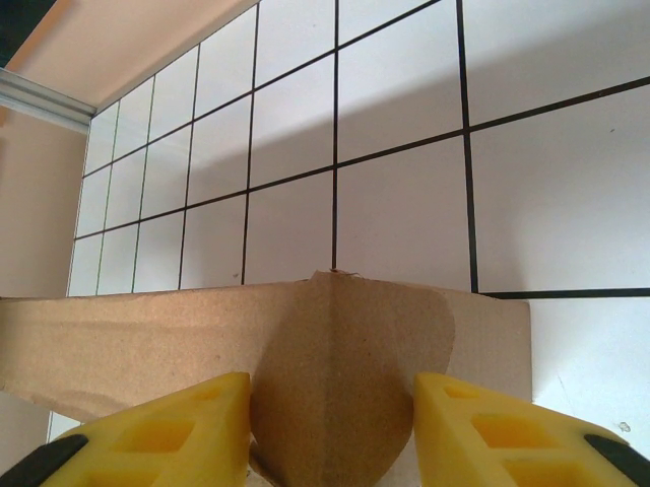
How far away does the point at 373,308 sit from the point where this was shot?
8 centimeters, roughly.
Tell me the distance from the viewpoint to the point at 238,171.
38 centimeters or so.
The point at 67,367 — depth?
Close to 16 centimeters.
I wonder if the point at 421,414 is further away from the camera than the point at 57,415. Write 1 for yes and 0 for no.
0
Which is closest to the camera between the point at 17,130 and the point at 122,48?
It looks like the point at 122,48 is nearer.
Checking: how far is the point at 67,367 from the point at 373,308?
They're about 15 centimeters apart.
